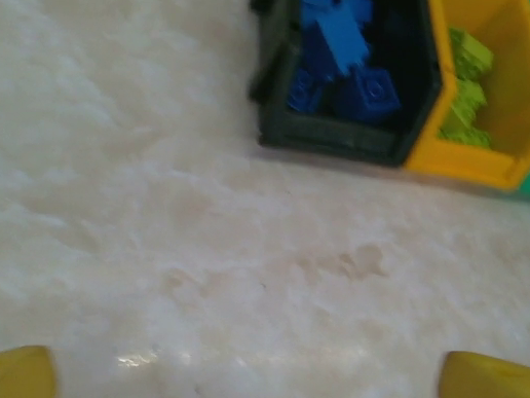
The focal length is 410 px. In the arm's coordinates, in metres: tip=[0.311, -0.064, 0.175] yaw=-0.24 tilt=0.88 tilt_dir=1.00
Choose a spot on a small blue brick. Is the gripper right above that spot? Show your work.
Small blue brick: at (360, 3)
Where the gripper would land: (144, 373)
Error right in the picture ≈ 0.146 m
Error up in the picture ≈ 0.295 m
Picture right, in the arm's axes = (cos(yaw), sin(yaw)) = (cos(-0.24), sin(-0.24)) = (0.971, -0.238)
Picture up, in the arm's axes = (-sin(yaw), cos(yaw)) = (0.238, 0.971)
Move = error right × picture right + error up × picture up = 0.146 × (0.971, -0.238) + 0.295 × (0.238, 0.971) = (0.212, 0.252) m
Target = tip + move = (0.311, -0.064) + (0.212, 0.252) = (0.523, 0.188) m
Length of the move = √(0.212² + 0.252²) = 0.329 m
Lined up (within 0.02 m)? 0.329 ≥ 0.02, so no
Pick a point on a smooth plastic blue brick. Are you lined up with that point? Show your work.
Smooth plastic blue brick: at (335, 46)
Where the gripper would land: (144, 373)
Error right in the picture ≈ 0.102 m
Error up in the picture ≈ 0.217 m
Picture right, in the arm's axes = (cos(yaw), sin(yaw)) = (cos(-0.24), sin(-0.24)) = (0.971, -0.238)
Picture up, in the arm's axes = (-sin(yaw), cos(yaw)) = (0.238, 0.971)
Move = error right × picture right + error up × picture up = 0.102 × (0.971, -0.238) + 0.217 × (0.238, 0.971) = (0.151, 0.186) m
Target = tip + move = (0.311, -0.064) + (0.151, 0.186) = (0.462, 0.122) m
Length of the move = √(0.151² + 0.186²) = 0.240 m
Lined up (within 0.02 m)? 0.240 ≥ 0.02, so no
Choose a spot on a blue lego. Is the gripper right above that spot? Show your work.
Blue lego: at (367, 98)
Where the gripper would land: (144, 373)
Error right in the picture ≈ 0.143 m
Error up in the picture ≈ 0.199 m
Picture right, in the arm's axes = (cos(yaw), sin(yaw)) = (cos(-0.24), sin(-0.24)) = (0.971, -0.238)
Picture up, in the arm's axes = (-sin(yaw), cos(yaw)) = (0.238, 0.971)
Move = error right × picture right + error up × picture up = 0.143 × (0.971, -0.238) + 0.199 × (0.238, 0.971) = (0.186, 0.159) m
Target = tip + move = (0.311, -0.064) + (0.186, 0.159) = (0.497, 0.095) m
Length of the move = √(0.186² + 0.159²) = 0.245 m
Lined up (within 0.02 m)? 0.245 ≥ 0.02, so no
